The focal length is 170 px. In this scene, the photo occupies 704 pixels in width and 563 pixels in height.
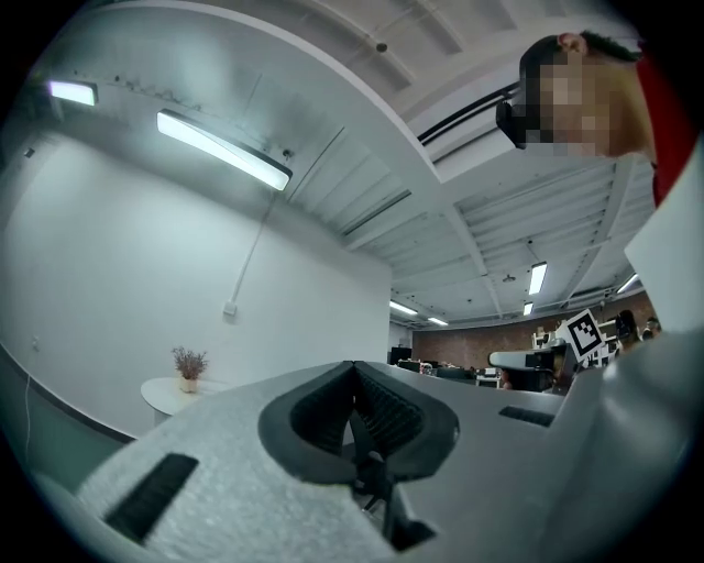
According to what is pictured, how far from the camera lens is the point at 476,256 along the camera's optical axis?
1.85 meters

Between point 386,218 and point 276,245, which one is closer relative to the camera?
point 276,245

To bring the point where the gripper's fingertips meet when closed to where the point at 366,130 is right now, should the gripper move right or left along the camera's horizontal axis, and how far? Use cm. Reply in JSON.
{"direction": "right", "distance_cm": 8.3}

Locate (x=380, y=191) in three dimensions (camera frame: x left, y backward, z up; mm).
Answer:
(-278, -1516, 860)

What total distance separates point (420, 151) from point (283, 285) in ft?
5.21

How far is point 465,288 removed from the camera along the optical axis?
324.3 centimetres

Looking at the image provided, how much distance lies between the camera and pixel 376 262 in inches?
100.85

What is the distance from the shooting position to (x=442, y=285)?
3208 mm

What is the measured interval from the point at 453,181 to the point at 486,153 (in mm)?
339

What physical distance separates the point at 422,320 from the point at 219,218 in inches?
215.99

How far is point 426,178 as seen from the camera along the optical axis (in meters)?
1.05

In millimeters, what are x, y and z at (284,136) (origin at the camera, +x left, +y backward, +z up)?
(551, -1054, 1161)

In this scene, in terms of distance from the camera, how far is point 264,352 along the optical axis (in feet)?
4.09

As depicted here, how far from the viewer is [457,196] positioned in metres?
1.12

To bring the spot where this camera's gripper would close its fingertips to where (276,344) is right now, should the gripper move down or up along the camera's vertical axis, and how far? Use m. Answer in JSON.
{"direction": "down", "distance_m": 0.530}

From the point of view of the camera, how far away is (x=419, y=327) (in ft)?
17.96

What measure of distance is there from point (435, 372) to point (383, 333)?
227.7cm

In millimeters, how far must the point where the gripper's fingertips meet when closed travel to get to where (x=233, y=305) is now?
1423

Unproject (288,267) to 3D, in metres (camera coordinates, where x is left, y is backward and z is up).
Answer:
(0.628, -1.591, 0.110)

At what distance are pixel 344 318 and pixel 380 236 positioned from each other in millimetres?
1167

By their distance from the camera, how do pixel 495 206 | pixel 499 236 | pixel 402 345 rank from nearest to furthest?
pixel 495 206 < pixel 499 236 < pixel 402 345

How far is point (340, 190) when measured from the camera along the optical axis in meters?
1.56

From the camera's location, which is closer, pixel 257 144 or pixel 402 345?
pixel 257 144

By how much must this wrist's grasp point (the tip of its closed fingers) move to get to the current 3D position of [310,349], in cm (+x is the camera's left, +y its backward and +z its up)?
(41.1, -142.1, -63.9)

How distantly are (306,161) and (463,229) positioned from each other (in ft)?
5.45

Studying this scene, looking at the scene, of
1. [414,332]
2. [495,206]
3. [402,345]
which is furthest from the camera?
[414,332]

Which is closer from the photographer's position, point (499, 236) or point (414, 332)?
point (499, 236)
